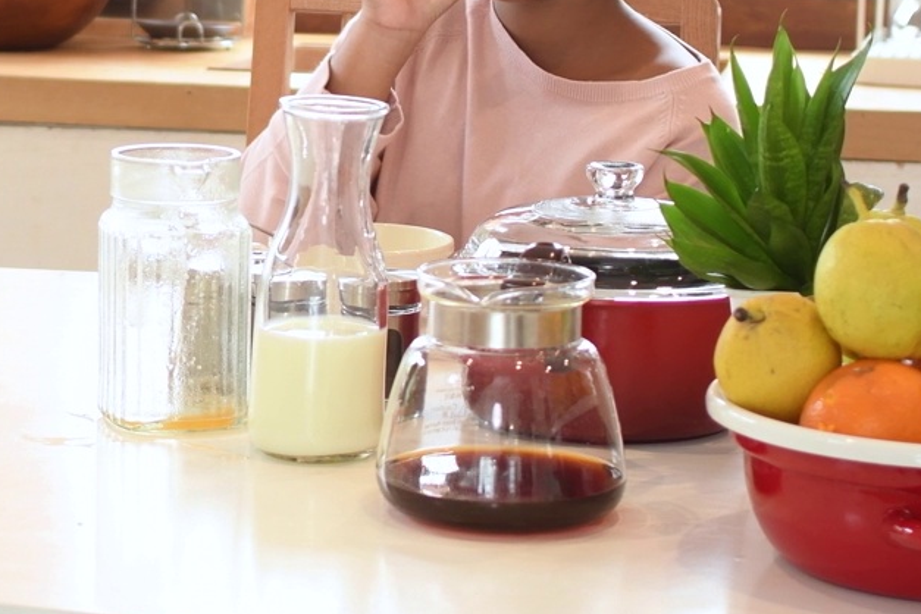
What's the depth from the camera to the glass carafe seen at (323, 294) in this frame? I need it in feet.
6.2
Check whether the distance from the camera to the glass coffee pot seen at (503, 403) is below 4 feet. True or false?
False.
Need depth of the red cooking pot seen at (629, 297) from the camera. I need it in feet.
6.3
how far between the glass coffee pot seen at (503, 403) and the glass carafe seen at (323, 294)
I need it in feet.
0.5
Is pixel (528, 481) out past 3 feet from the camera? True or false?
True.
